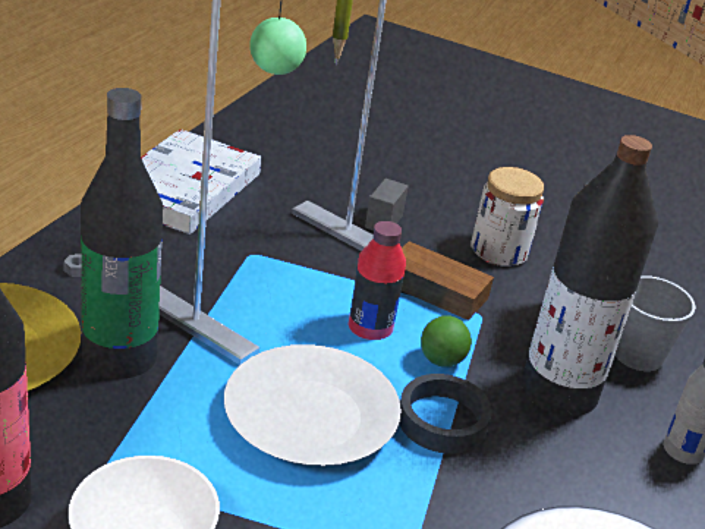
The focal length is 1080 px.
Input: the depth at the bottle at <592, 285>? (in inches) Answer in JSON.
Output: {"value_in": 41.5}
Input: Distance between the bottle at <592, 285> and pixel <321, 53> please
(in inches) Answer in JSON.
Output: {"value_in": 36.7}
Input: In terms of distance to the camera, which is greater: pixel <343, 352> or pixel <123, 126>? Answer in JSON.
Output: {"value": "pixel <343, 352>"}
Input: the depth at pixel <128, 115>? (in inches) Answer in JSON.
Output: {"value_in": 38.1}
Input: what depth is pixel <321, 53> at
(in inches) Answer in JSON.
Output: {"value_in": 72.9}
